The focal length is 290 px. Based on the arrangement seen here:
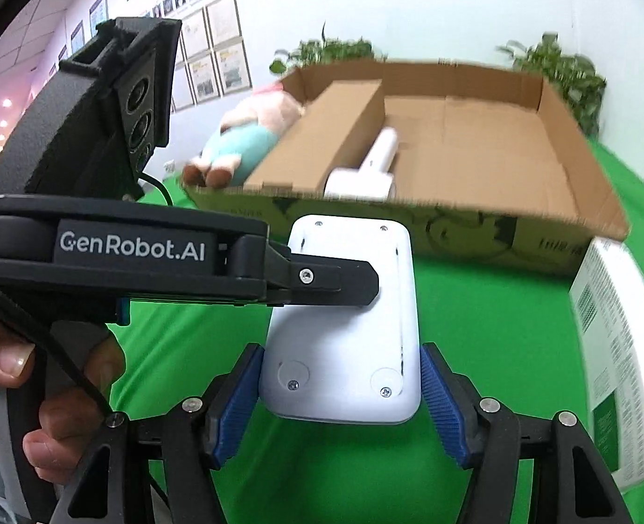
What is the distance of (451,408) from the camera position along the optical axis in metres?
0.074

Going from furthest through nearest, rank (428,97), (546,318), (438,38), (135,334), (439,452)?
(438,38), (428,97), (135,334), (546,318), (439,452)

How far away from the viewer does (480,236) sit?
21.9cm

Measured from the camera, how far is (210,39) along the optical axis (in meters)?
1.248

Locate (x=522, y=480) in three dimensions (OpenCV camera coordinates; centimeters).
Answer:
(11.5, 12.8, 9.9)

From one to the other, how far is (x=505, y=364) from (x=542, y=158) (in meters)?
0.302

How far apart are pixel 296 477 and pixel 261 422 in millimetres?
47

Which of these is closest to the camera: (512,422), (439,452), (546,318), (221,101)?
(512,422)

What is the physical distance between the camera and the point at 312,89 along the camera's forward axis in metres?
0.501

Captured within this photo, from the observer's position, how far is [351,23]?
38.42 inches

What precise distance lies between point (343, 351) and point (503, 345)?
13.8cm

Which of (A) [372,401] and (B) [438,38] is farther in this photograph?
(B) [438,38]

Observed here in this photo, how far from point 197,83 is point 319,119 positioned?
1734 mm

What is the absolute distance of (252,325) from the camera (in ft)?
0.743

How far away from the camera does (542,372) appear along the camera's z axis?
0.149 m

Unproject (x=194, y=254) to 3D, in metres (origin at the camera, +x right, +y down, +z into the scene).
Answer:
(-0.032, -0.002, 0.068)

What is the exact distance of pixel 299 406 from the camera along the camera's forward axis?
0.109 metres

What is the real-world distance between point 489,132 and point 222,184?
0.369 metres

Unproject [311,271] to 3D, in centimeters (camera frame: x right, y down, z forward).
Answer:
(-0.4, 0.3, 10.2)

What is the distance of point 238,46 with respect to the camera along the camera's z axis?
1.236 metres

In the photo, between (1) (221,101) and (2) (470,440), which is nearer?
(2) (470,440)

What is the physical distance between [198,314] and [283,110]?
0.251m

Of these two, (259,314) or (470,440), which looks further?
(259,314)
